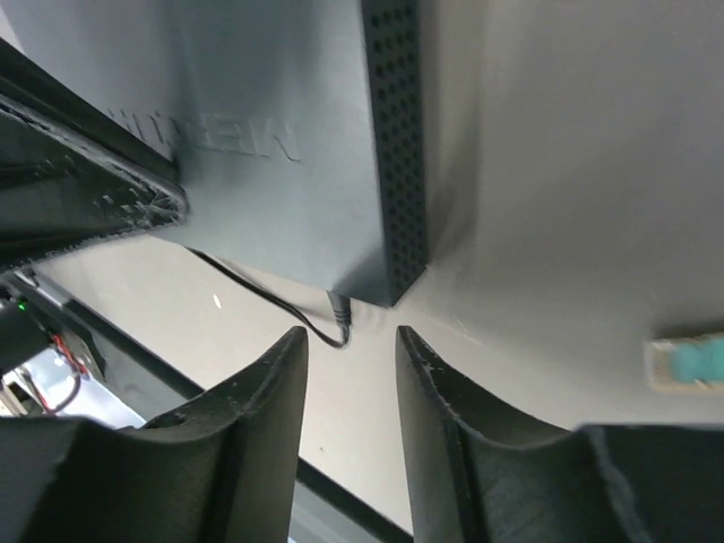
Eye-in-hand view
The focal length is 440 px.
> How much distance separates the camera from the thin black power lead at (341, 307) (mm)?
The thin black power lead at (341, 307) is at a depth of 175 mm.
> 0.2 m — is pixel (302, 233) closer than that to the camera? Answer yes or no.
Yes
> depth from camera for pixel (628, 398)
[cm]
Pixel (628, 398) is at a depth of 13.4 cm.
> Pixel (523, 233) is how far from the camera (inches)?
Along the camera's viewing axis, pixel (523, 233) is 4.9 in out.
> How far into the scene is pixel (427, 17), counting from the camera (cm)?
The camera is separated from pixel (427, 17) by 10.8 cm.
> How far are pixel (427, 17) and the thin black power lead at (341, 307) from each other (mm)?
The direct distance between pixel (427, 17) and the thin black power lead at (341, 307) works out to 104 mm.
